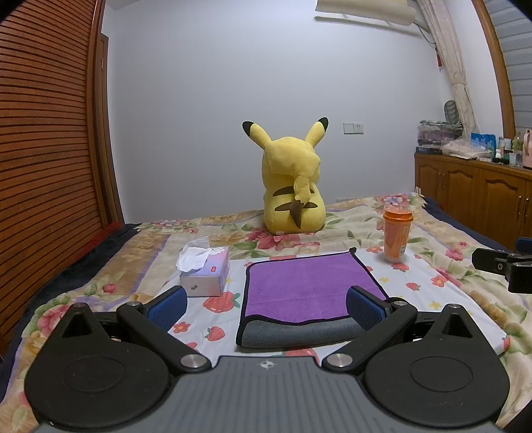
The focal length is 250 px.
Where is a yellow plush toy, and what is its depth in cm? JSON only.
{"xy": [294, 208], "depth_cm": 85.1}
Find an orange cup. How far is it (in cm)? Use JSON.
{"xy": [398, 220], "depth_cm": 55.5}
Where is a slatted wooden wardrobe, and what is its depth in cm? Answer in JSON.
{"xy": [70, 206], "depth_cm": 66.3}
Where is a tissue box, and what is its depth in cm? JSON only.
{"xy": [207, 281], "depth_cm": 51.6}
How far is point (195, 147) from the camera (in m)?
1.762
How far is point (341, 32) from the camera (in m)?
1.499
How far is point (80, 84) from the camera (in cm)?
63.9
